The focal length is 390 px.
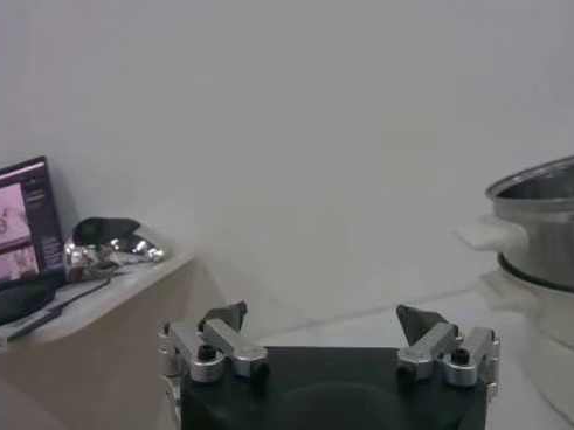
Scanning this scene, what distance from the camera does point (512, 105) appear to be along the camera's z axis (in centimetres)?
62.6

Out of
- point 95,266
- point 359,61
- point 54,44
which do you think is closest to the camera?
point 359,61

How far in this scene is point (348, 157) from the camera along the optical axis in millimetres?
694

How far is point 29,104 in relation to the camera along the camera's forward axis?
809 millimetres

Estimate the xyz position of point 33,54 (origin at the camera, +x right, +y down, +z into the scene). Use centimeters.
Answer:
(-50.8, -32.2, 79.4)

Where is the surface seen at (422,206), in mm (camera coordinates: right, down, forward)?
(244, -16, 679)

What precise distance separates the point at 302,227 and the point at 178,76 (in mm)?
369

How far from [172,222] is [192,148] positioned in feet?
0.50

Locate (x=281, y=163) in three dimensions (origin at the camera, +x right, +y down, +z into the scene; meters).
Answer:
(-0.010, -0.097, 0.719)

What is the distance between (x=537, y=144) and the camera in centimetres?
62.5

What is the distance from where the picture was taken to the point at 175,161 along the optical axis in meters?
0.76

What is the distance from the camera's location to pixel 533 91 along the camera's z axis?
615 millimetres

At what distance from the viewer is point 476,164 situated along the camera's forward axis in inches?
25.63

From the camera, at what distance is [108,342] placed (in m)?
0.84

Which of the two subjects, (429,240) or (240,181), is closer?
(429,240)

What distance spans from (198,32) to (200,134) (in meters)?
0.19

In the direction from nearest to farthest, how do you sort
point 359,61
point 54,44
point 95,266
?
1. point 359,61
2. point 95,266
3. point 54,44

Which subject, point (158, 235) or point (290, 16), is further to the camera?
point (158, 235)

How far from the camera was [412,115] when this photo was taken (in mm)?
662

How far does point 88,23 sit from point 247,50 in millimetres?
326

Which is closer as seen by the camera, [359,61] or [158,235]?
[359,61]

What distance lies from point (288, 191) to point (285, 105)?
0.511 ft

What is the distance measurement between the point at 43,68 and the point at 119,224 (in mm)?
368
